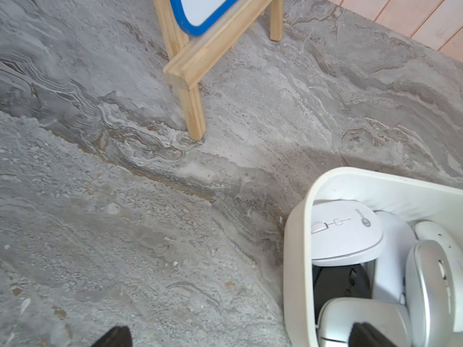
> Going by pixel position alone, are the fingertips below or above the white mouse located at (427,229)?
below
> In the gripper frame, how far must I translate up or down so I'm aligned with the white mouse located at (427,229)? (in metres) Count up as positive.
-0.055
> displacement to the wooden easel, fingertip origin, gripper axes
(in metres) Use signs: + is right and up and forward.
-0.030, +0.100, +0.125
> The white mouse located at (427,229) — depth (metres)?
0.257
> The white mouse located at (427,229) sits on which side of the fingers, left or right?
right
